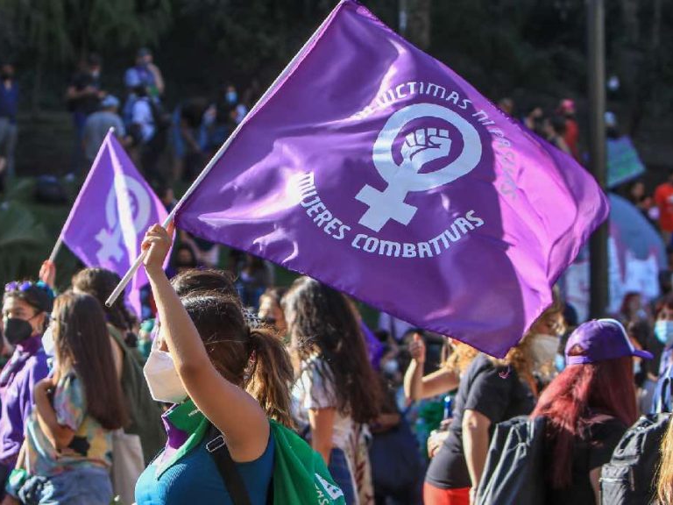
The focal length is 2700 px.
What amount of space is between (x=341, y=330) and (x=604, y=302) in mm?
8854

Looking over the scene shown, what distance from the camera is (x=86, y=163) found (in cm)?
3537

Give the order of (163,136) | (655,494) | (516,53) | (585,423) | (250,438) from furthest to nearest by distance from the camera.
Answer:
(516,53)
(163,136)
(585,423)
(655,494)
(250,438)

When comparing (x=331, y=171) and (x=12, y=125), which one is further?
(x=12, y=125)

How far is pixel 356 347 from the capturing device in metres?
11.9

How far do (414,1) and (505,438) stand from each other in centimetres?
2642

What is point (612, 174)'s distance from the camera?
1161 inches

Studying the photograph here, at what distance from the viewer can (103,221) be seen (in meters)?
14.6

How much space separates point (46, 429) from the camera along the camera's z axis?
10632 millimetres

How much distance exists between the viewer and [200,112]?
127 feet

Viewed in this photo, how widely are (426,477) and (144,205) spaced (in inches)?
131

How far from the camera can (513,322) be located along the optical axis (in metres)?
8.29

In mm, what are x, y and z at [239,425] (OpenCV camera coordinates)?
(-224, 401, 6253)

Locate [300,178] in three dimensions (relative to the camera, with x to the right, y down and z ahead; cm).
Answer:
(-12, -24, 870)

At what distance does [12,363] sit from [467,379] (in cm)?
223

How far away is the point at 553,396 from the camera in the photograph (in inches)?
382

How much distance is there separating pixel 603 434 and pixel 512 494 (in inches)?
15.8

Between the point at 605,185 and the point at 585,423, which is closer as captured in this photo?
the point at 585,423

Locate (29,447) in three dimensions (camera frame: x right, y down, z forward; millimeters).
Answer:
(-1231, 782, 10810)

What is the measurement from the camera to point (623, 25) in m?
56.4

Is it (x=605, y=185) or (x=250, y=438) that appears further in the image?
(x=605, y=185)

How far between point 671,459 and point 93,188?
8220mm

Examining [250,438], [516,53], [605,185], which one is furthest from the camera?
[516,53]
